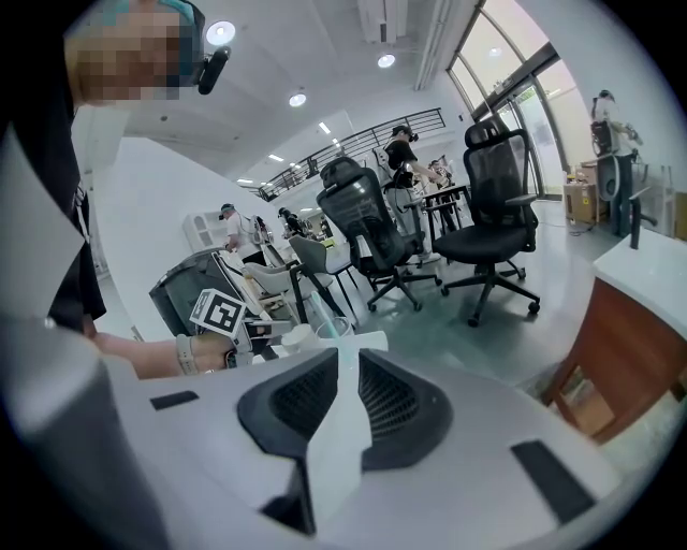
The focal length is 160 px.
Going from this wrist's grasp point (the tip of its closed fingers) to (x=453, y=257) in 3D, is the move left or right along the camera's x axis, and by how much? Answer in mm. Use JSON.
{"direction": "right", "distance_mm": 593}

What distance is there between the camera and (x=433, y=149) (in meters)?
4.286

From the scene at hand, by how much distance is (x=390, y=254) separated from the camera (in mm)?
1048

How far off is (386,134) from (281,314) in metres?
6.019

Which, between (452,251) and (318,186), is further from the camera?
(318,186)

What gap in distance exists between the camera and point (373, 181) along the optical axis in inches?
31.72

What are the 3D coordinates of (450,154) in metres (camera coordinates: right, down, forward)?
(3.380, -3.922, 4.179)

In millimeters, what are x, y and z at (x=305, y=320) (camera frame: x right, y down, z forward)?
(-294, 332, 1046)

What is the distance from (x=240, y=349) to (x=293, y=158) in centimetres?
730.6

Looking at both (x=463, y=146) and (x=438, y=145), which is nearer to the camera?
(x=463, y=146)

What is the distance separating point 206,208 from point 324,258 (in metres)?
2.859

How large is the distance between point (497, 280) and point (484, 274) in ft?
0.315

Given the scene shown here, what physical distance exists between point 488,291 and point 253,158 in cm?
751.9

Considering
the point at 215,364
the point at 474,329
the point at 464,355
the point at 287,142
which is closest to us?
the point at 215,364

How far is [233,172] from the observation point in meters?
4.939

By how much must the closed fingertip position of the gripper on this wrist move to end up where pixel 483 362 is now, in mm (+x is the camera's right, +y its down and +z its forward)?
(633, 371, 458)

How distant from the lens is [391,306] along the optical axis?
130.8cm

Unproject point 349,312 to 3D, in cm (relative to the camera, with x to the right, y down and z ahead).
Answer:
(0.4, 38.0, 148.8)

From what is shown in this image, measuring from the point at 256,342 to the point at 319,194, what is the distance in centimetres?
101.7

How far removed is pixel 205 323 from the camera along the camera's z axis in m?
0.202

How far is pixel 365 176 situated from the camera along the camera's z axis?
0.803m

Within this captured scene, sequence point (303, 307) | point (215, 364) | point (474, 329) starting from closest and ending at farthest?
point (215, 364) < point (474, 329) < point (303, 307)

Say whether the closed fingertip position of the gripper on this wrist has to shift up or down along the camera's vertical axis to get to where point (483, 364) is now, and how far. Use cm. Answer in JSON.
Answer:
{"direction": "down", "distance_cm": 37.7}

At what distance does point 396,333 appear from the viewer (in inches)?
39.51

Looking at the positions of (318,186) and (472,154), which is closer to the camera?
(472,154)

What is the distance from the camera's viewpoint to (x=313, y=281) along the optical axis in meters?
1.026

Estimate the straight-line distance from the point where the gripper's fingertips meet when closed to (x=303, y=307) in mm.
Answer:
987
